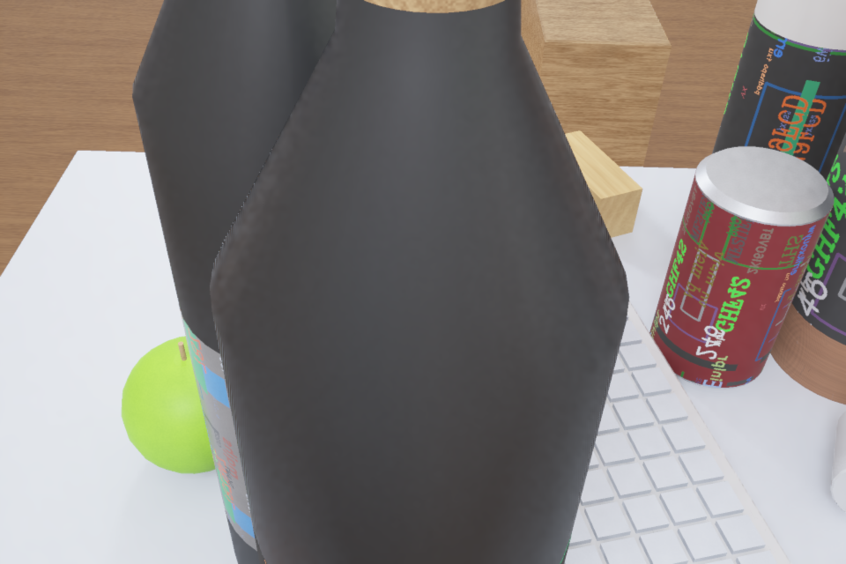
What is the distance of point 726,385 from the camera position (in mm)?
459

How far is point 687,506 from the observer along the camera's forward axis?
0.39 meters

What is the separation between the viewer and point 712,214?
403 millimetres

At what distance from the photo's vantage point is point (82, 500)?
40.0cm

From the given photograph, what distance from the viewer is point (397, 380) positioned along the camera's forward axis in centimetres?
14.2

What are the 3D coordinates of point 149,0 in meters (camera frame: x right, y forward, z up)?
(-1.005, 3.048, 1.034)

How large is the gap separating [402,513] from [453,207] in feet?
0.21

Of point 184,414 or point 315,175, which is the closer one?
point 315,175

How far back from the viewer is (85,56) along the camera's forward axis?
2694mm

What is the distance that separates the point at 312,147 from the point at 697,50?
2977 mm

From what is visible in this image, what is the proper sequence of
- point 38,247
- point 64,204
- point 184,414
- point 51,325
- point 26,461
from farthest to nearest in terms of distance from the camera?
1. point 64,204
2. point 38,247
3. point 51,325
4. point 26,461
5. point 184,414

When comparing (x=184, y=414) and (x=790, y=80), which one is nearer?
(x=184, y=414)

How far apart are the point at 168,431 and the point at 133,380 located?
0.03 metres

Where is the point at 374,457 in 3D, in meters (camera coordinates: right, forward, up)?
(-0.009, 0.150, -0.032)

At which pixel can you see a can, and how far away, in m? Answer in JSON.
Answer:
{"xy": [738, 263], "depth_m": 0.406}

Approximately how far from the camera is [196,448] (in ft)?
1.25

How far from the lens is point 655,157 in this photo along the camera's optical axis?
2.32 meters

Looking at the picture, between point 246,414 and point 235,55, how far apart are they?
3.55 inches
